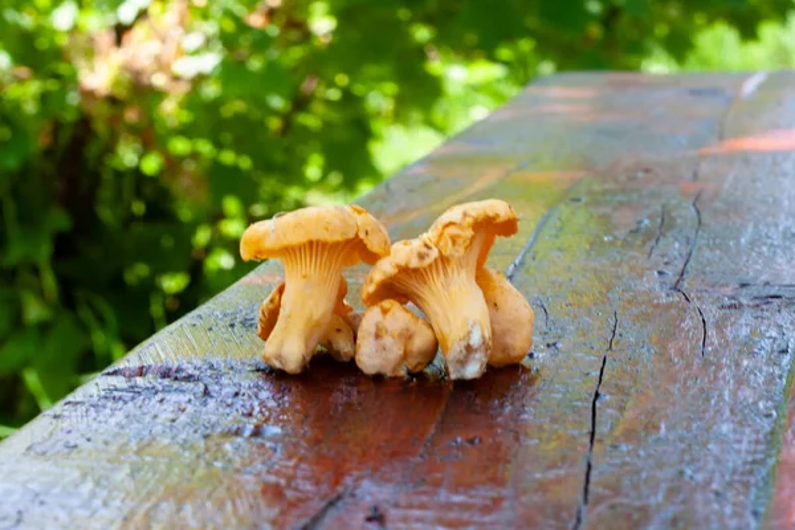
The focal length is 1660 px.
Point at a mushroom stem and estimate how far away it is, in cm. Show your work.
Location: (305, 304)
Opposite edges: (284, 370), (325, 243)
Apparent span = sqrt((325 - 284)**2 + (370 - 243)**2) = 133 px
Actual span ~ 4.5 cm
Depth = focal length * actual span / apparent span = 1660 * 4.5 / 133 = 56.2 cm
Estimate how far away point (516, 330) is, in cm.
55.7
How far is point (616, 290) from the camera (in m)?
0.644
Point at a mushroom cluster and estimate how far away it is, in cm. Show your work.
Location: (388, 289)
Opposite edges: (243, 257), (529, 305)
Apparent span = sqrt((529 - 243)**2 + (305 - 257)**2) = 290 px
Actual span ~ 9.7 cm
Depth = focal length * actual span / apparent span = 1660 * 9.7 / 290 = 55.5 cm
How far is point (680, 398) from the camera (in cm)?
52.8
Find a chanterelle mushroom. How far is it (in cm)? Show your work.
Location: (448, 280)
Opposite edges: (451, 378), (456, 206)
Apparent span = sqrt((456 - 451)**2 + (378 - 206)**2) = 172 px
Actual span ~ 5.8 cm
Depth = focal length * actual span / apparent span = 1660 * 5.8 / 172 = 56.0 cm
